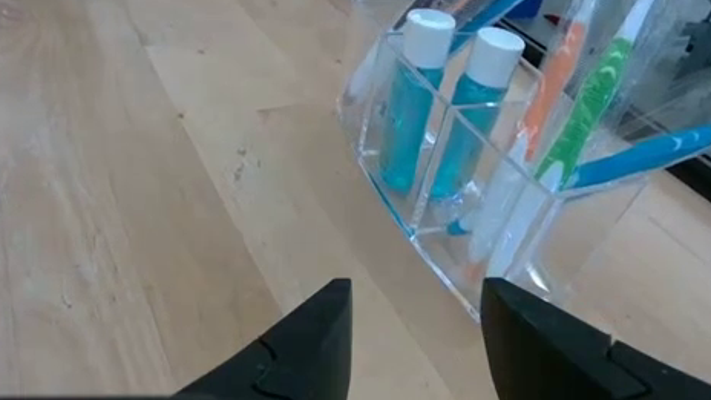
How far back from the lens is point (701, 62)?
A: 4.275 m B: 2.356 m C: 0.716 m D: 1.299 m
B: 2.356 m
When you look at this photo, can you tell me which of the two, point (573, 177) or point (710, 344), is positioned farther away from the camera that took it?
A: point (573, 177) B: point (710, 344)
B: point (710, 344)
Give the depth of point (187, 356) relative to the camera.
A: 0.187 m B: 0.609 m C: 0.277 m D: 0.411 m
A: 0.187 m
Of point (393, 104) and point (497, 238), which one is farther from the camera?
A: point (393, 104) B: point (497, 238)
A: point (393, 104)
From the camera, how far is point (115, 226)?
A: 0.229 m B: 0.439 m
A: 0.229 m
